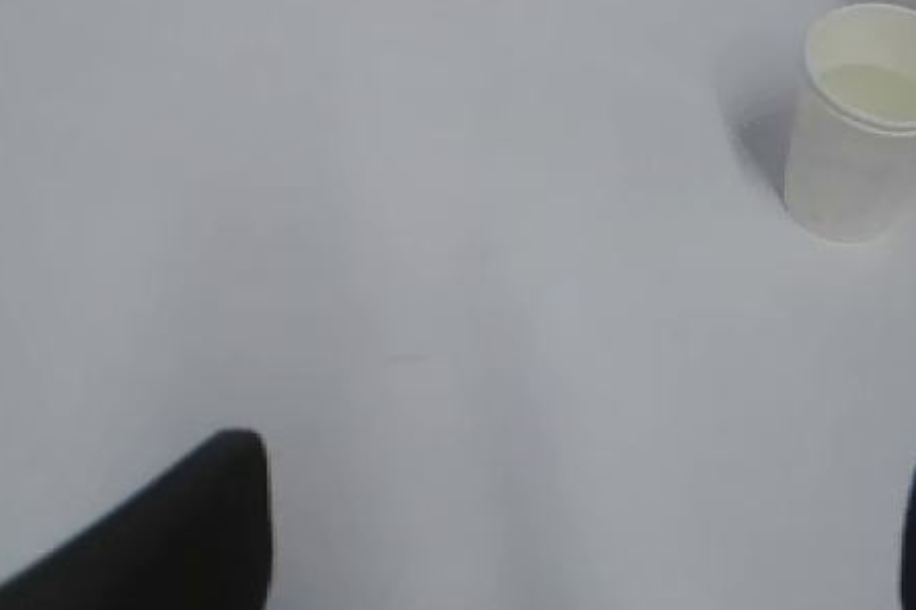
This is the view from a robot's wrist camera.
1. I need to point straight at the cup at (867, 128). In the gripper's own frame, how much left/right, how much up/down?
Move the gripper 11.1 cm to the right and 3.9 cm down.
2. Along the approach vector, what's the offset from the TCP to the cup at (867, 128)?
About 29.0 cm.
